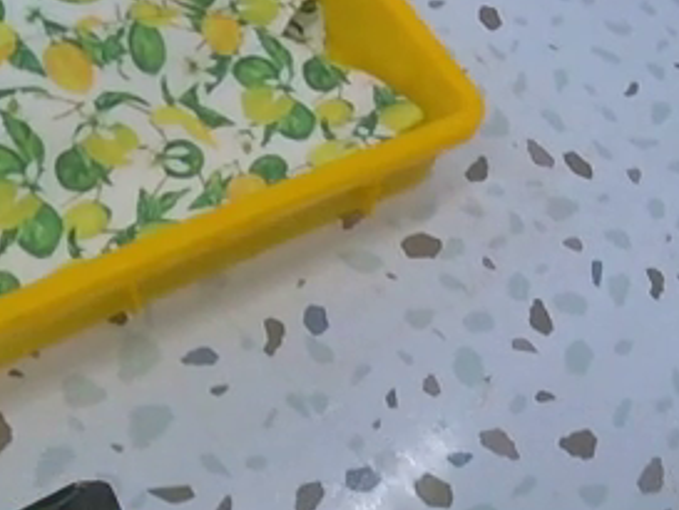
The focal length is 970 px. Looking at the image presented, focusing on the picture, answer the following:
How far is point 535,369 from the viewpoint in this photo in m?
0.468

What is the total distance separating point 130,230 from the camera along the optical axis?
17.56 inches

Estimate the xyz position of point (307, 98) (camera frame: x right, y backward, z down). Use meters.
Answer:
(-0.015, -0.496, -0.077)

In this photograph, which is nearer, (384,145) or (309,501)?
(309,501)

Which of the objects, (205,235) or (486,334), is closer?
(205,235)

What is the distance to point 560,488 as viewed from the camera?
43.6cm

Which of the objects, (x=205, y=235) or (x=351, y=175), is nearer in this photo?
(x=205, y=235)

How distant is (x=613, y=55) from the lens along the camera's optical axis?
59.4 cm

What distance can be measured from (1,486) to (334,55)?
28.4 centimetres

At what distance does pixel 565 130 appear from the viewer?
0.554 m

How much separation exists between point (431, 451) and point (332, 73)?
0.198m

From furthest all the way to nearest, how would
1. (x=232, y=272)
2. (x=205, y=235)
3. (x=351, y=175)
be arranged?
(x=232, y=272), (x=351, y=175), (x=205, y=235)

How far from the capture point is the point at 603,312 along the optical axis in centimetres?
49.2

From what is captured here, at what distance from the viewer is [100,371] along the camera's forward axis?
43.5 cm

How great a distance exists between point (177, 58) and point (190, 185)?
6.3cm

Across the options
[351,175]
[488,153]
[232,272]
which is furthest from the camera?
[488,153]

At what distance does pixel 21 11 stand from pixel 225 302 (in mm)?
154

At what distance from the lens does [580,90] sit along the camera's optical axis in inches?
22.57

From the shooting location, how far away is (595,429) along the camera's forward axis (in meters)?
0.455

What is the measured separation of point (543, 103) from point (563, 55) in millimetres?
43

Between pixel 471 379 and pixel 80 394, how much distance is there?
0.580ft

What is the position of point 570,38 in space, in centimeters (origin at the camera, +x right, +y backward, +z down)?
(14.2, -59.5, -13.2)

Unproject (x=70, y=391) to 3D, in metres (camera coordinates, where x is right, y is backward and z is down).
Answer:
(-0.114, -0.428, 0.060)
